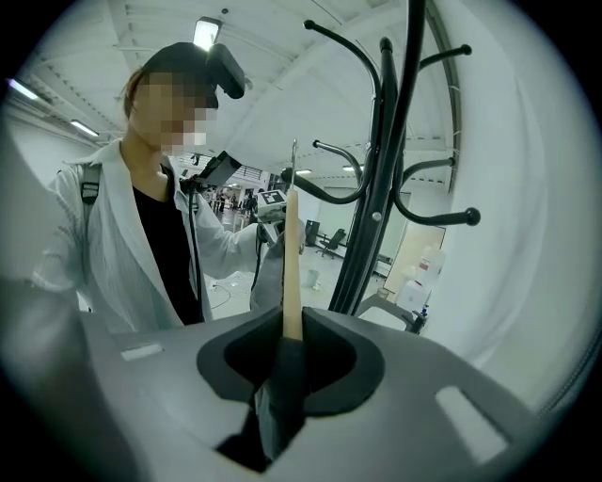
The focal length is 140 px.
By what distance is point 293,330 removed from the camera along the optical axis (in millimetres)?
93

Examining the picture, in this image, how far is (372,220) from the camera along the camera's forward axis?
0.613 ft

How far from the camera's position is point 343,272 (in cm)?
22.9

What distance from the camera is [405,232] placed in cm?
300.9

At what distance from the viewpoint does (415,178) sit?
2949mm

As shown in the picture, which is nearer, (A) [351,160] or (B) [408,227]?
(A) [351,160]

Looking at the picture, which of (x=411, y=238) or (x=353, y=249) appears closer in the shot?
(x=353, y=249)

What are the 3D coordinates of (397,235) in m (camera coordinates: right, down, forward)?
(2.600, -0.081, 3.396)

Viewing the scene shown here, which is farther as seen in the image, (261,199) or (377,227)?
(261,199)

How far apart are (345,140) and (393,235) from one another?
270.0 centimetres

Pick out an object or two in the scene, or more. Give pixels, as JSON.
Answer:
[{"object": "hanger", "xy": [292, 253]}]

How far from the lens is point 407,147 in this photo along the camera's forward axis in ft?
5.635

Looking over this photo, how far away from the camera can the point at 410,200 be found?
3.107 metres

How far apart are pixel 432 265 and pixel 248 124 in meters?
3.663

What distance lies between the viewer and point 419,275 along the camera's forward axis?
1244mm

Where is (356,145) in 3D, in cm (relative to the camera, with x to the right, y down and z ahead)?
(111.1, -187.5, 245.1)

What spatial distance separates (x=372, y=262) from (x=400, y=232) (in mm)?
4039

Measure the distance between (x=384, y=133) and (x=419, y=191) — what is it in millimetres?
4176
